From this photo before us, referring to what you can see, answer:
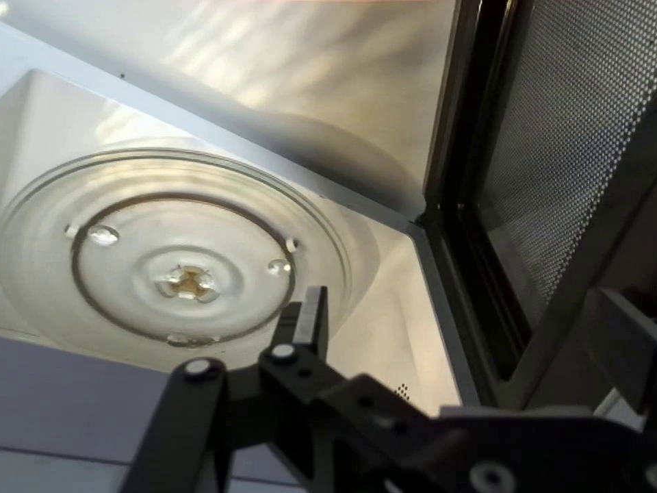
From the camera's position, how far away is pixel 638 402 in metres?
0.12

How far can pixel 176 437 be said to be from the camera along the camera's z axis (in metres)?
0.09

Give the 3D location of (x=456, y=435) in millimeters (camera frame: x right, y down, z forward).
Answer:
(22, 32, 79)

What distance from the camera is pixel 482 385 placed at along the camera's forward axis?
0.27m

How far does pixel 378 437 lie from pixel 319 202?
281 millimetres

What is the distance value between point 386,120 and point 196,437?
1.024 feet

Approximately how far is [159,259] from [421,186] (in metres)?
0.23

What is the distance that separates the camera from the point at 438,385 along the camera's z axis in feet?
0.97

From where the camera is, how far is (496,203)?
31.5 cm

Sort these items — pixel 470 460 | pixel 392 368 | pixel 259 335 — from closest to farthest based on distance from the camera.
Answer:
pixel 470 460 < pixel 392 368 < pixel 259 335

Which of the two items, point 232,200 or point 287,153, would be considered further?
point 287,153

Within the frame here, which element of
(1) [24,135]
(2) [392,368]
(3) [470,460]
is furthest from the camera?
(2) [392,368]

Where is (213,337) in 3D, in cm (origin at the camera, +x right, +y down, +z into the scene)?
(-10.8, 8.6, 45.2)

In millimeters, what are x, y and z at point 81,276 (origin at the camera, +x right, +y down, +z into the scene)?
(-196, 24, 389)

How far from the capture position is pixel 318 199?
13.85 inches

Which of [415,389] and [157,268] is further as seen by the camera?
[157,268]

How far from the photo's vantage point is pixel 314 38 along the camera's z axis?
31.6cm

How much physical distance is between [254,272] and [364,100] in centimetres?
16.7

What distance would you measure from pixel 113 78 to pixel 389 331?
27.0cm

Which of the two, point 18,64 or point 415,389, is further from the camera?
point 415,389

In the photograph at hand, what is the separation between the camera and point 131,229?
0.36 metres

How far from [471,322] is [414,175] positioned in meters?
0.15

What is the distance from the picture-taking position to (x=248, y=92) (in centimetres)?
33.8
